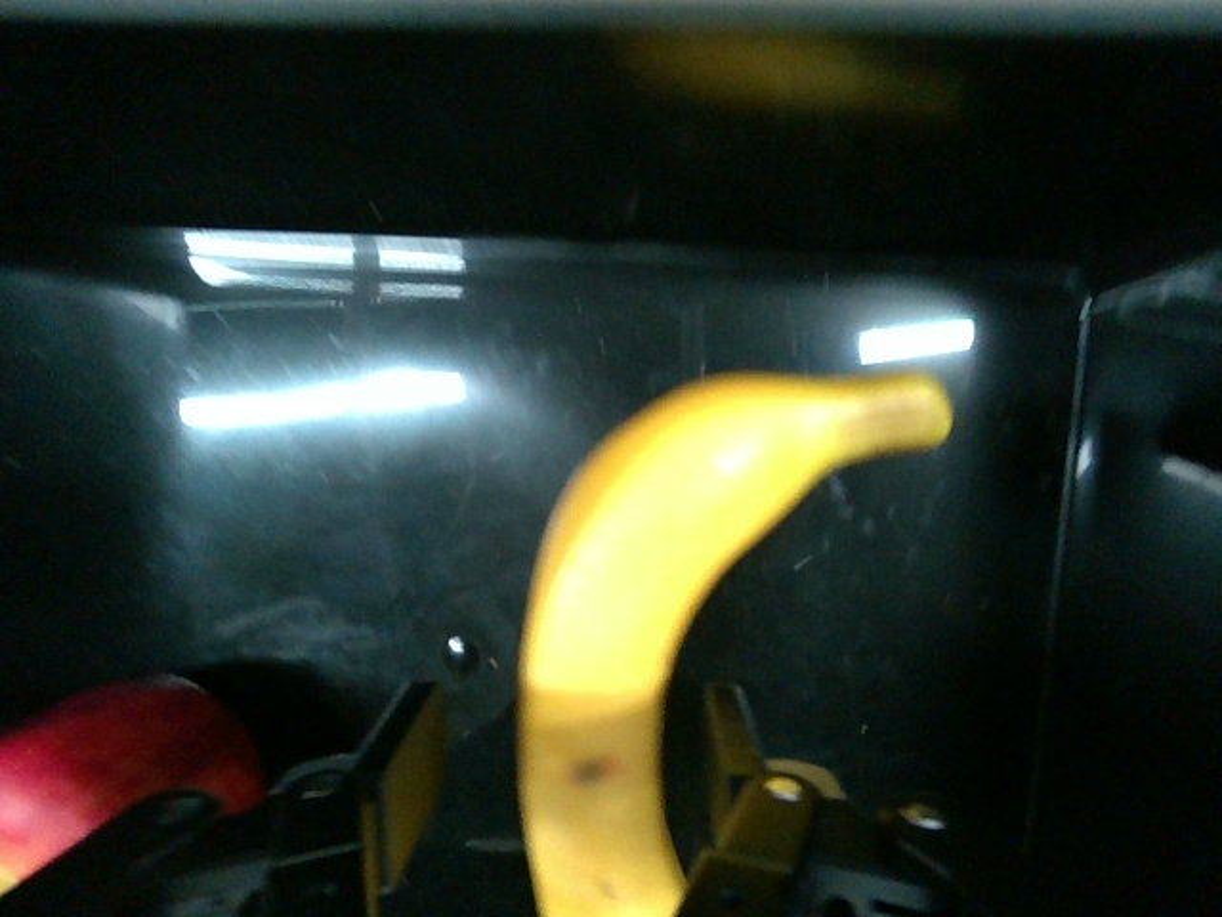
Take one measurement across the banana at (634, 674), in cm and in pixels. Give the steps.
Real span ≈ 11.9 cm
Opposite edges: (528, 859), (805, 377)
Span in pixels = √((805 - 528)² + (859 - 377)²) = 556 px
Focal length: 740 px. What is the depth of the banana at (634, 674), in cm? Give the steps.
Depth = focal length × real span / span in pixels = 740 × 11.9 / 556 = 15.8 cm
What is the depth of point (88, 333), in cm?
20.4
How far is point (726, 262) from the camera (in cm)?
18.2
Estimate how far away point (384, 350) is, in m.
0.194
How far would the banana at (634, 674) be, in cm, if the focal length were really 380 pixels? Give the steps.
Depth = focal length × real span / span in pixels = 380 × 11.9 / 556 = 8.1 cm
